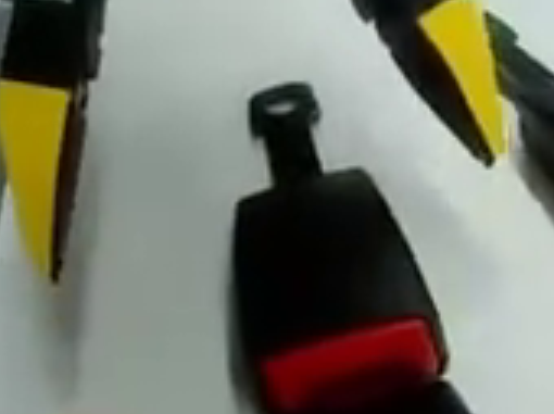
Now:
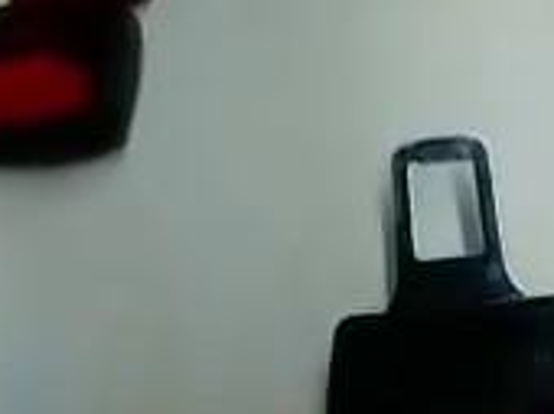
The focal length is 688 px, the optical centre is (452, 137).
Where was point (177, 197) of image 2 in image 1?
out of view
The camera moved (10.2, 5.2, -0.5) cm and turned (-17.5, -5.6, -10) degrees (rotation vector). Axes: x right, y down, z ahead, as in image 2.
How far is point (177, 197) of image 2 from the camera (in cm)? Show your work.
In image 1: out of view, so can't triangulate
Depth by eye ≈ 15.3 cm
